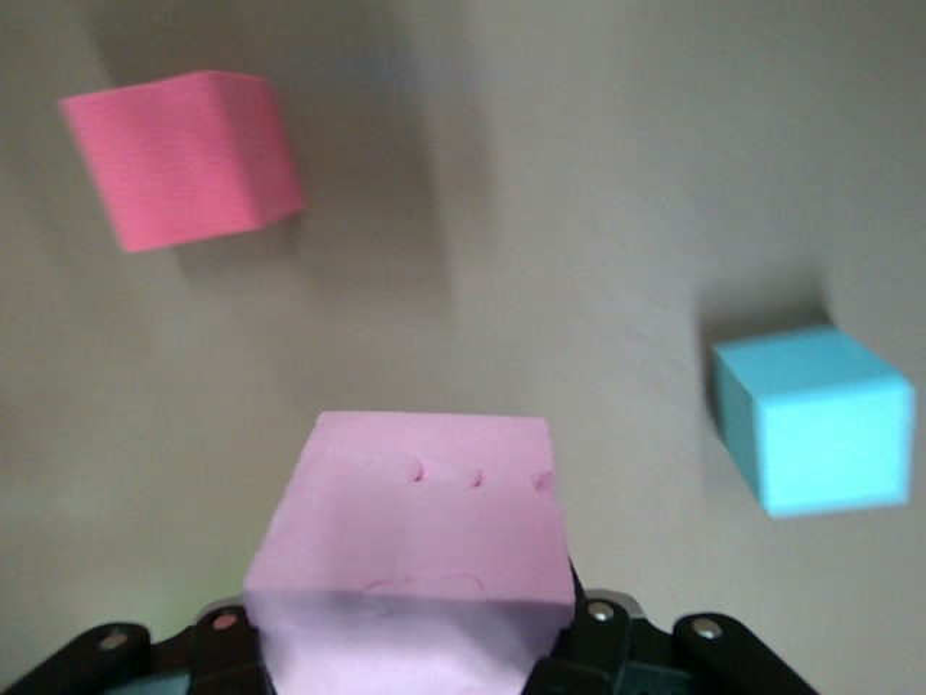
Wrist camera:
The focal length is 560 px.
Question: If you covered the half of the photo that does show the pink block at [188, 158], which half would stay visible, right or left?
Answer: right

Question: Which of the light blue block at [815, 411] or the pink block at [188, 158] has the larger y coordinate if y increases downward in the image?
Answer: the light blue block

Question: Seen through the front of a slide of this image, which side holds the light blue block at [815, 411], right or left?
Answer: right

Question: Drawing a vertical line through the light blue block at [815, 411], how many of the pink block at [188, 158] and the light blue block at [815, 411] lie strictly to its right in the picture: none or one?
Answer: none

